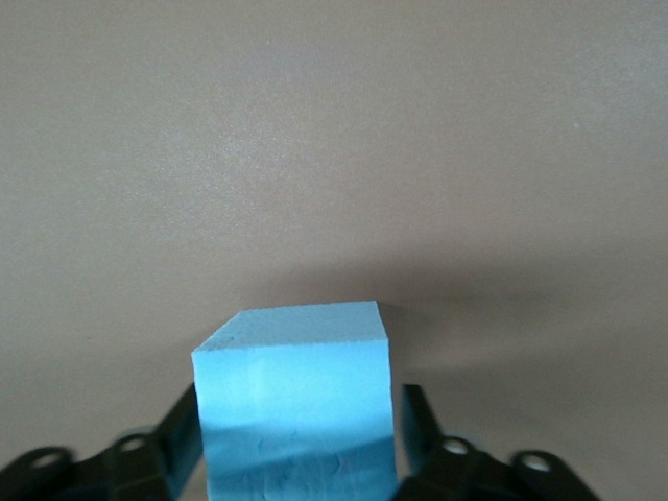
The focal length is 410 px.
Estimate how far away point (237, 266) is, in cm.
17.7
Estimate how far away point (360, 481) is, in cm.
11.5
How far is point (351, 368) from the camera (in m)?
0.113
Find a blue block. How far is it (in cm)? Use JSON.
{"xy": [293, 381], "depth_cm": 11.4}
